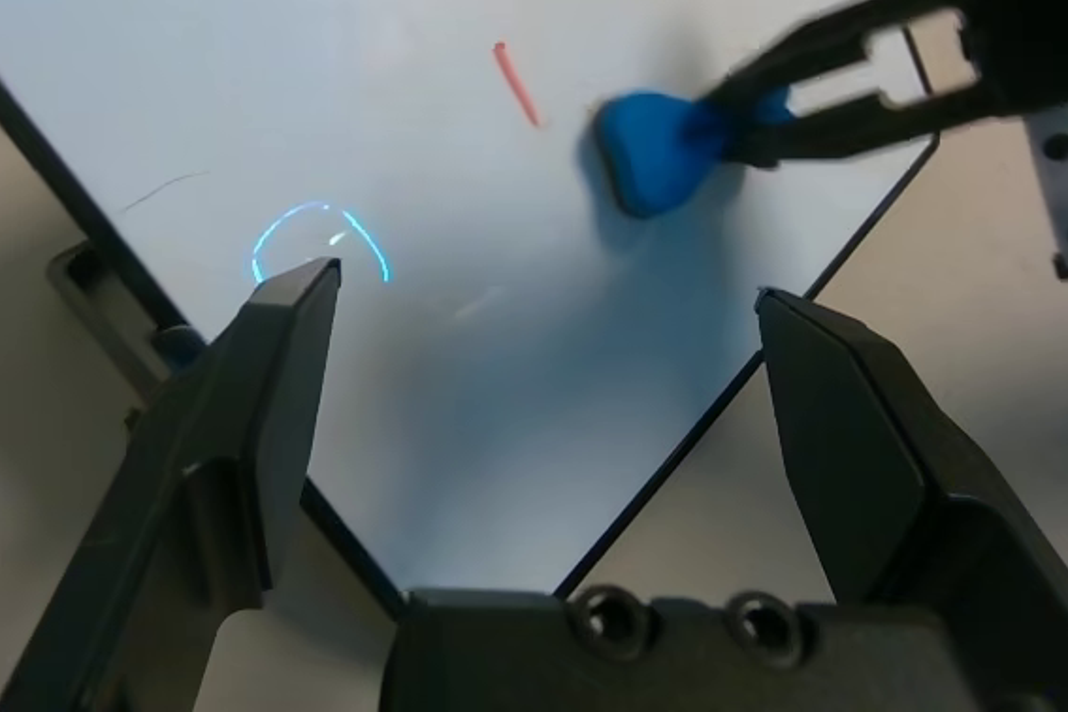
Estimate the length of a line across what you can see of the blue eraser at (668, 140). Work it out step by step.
Real span: about 3.5 cm
Endpoints: (651, 93), (689, 198)
Apparent span = sqrt((689 - 651)^2 + (198 - 93)^2) = 112 px
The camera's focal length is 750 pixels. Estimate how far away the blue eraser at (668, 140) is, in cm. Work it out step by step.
Depth = focal length * real span / apparent span = 750 * 3.5 / 112 = 23.4 cm
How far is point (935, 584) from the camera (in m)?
0.083
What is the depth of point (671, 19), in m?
0.244
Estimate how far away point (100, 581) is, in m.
0.064
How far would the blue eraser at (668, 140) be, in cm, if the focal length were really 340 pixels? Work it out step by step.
Depth = focal length * real span / apparent span = 340 * 3.5 / 112 = 10.6 cm
